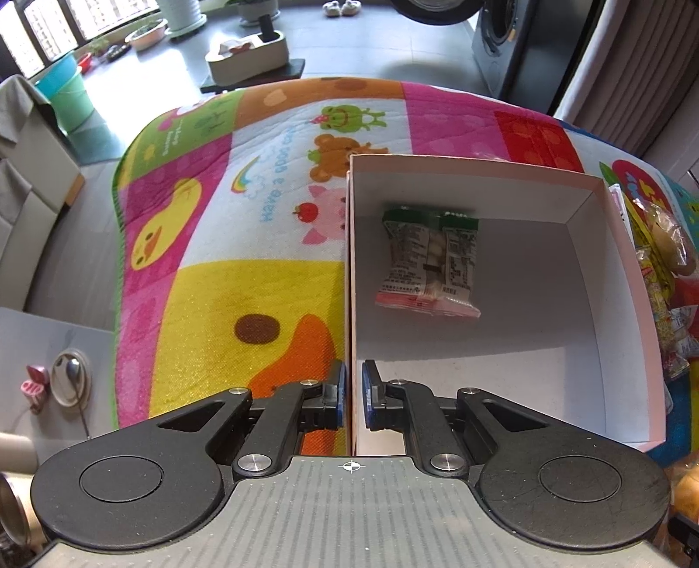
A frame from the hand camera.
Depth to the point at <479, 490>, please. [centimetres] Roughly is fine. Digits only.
5
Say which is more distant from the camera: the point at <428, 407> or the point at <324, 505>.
point at <428, 407>
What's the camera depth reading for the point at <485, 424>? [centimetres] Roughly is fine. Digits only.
8
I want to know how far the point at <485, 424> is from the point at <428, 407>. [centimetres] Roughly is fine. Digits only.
2
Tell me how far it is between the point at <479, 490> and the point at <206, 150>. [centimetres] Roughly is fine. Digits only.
33
